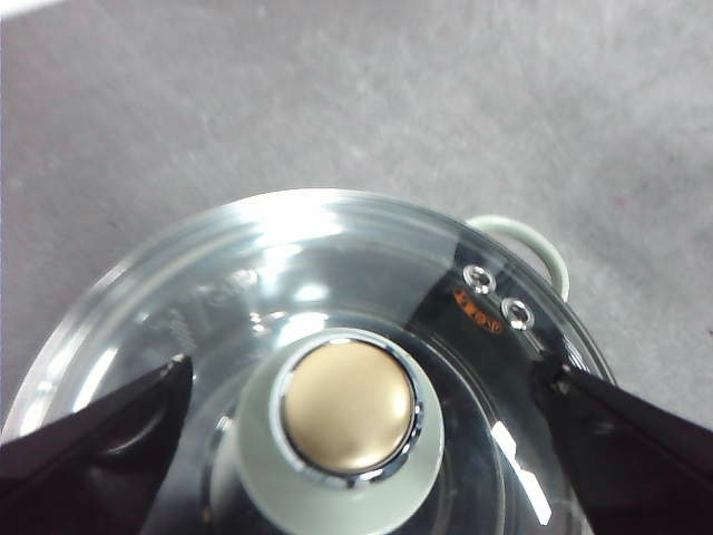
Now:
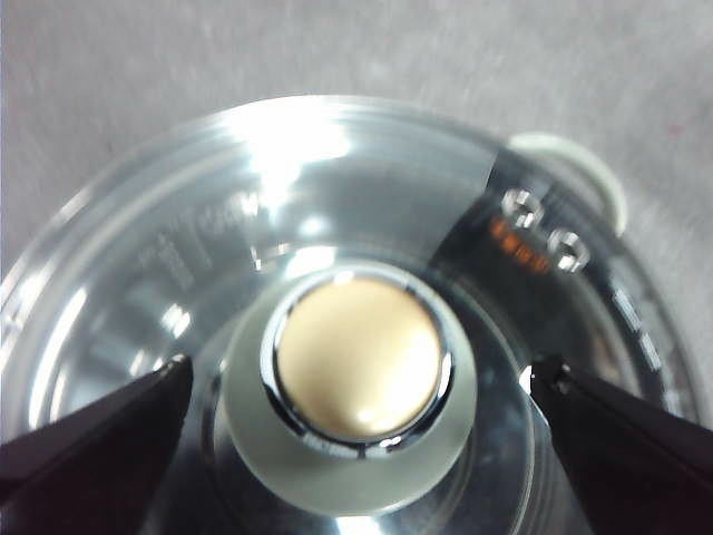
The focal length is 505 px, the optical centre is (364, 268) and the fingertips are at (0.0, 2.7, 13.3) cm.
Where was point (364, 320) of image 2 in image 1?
[352, 376]
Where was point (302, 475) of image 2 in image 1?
[301, 503]
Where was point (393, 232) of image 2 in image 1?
[374, 300]
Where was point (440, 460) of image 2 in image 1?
[416, 491]
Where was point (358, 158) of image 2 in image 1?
[343, 238]
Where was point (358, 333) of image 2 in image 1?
[347, 387]
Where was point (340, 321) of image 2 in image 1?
[333, 377]
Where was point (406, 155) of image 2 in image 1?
[383, 236]
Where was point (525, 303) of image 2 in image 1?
[486, 358]
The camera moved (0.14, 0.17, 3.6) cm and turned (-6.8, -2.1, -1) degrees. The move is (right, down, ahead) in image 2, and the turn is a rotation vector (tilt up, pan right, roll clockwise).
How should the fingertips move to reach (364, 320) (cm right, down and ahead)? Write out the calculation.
In image 1: (352, 376)
Lens distortion: small
With the camera's turn undone = (352, 376) rotated by (6.8, 2.1, 1) degrees = (369, 315)
Shift in x = 369 - 364 = 5 px, too small to triangulate
Estimated depth: about 12.2 cm
Right of the camera = (x - centre x) * depth / focal length = (364 - 364) * 12.2 / 505 = 0.0 cm
Down from the camera = (y - centre y) * depth / focal length = (320 - 268) * 12.2 / 505 = 1.3 cm
From the fingertips = (right, down, depth) - fingertips = (0.0, 1.3, 12.2) - (0.0, 2.7, 13.3) = (0.0, -1.4, -1.1) cm
Between the fingers? maybe
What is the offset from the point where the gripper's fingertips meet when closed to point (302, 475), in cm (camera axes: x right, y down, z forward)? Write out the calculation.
In image 1: (301, 503)
Lens distortion: small
With the camera's turn undone = (301, 503) rotated by (6.8, 2.1, 1) degrees = (319, 432)
Shift in y = 432 - 475 = -43 px
Pixels from centre = 432 - 268 = 164 px
Depth = (focal length * move down - pixels from centre * move ahead) / shift = (505 * 0.17 - 164 * 3.6) / (-43) = (85.85 - 590.4) / (-43) = -504.55 / (-43) = 11.7 cm
Right of the camera = (x - centre x) * depth / focal length = (302 - 364) * 11.7 / 505 = -1.4 cm
Down from the camera = (y - centre y) * depth / focal length = (475 - 268) * 11.7 / 505 = 4.8 cm
From the fingertips = (right, down, depth) - fingertips = (-1.4, 4.8, 11.7) - (0.0, 2.7, 13.3) = (-1.4, 2.1, -1.6) cm
Between the fingers? maybe
